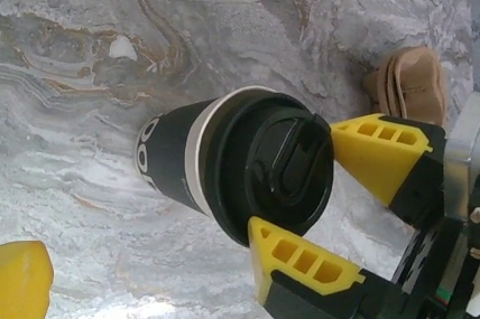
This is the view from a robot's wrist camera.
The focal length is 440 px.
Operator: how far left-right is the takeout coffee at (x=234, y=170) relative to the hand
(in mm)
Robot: left by 17 mm
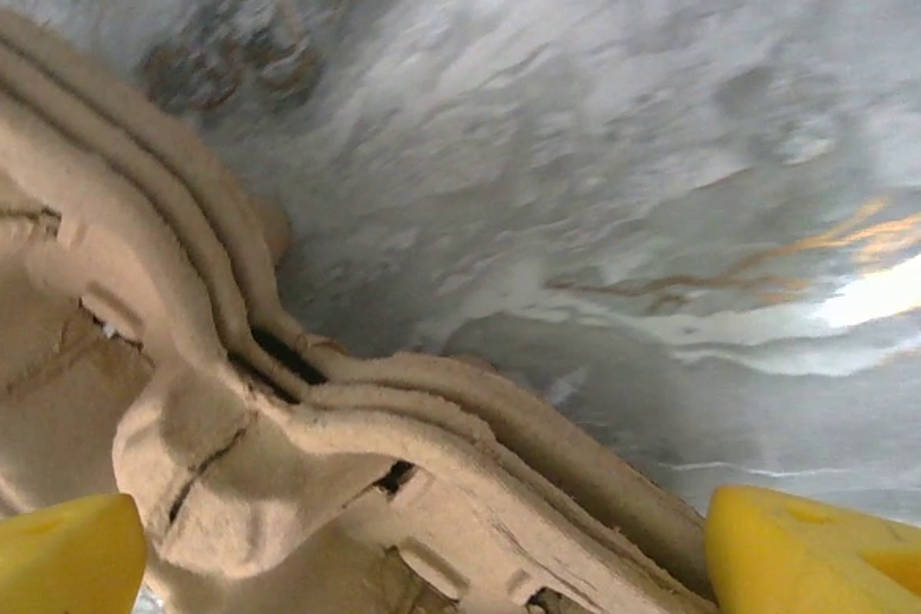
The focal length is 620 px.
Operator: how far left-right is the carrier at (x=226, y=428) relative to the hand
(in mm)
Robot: left by 34 mm
